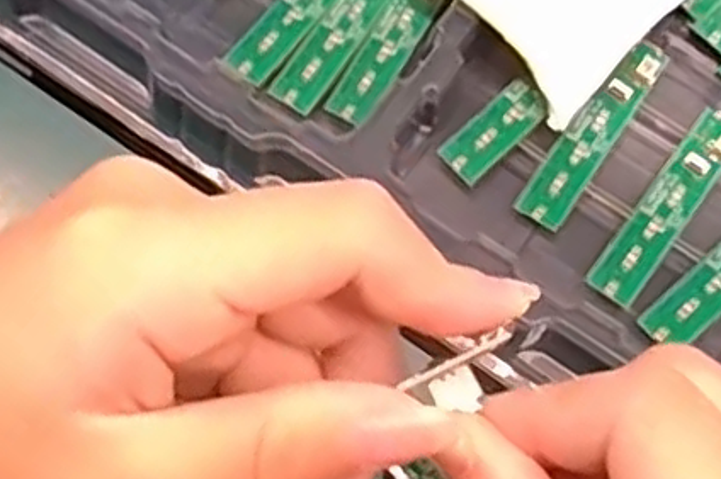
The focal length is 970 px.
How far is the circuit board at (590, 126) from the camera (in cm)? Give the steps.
Edge pixels: (652, 44), (533, 222)
Physical size: about 7.7 cm
Apparent size = sqrt((652 - 533)^2 + (222 - 44)^2) = 214 px
Distance = focal length * physical size / apparent size = 970 * 7.7 / 214 = 34.9 cm
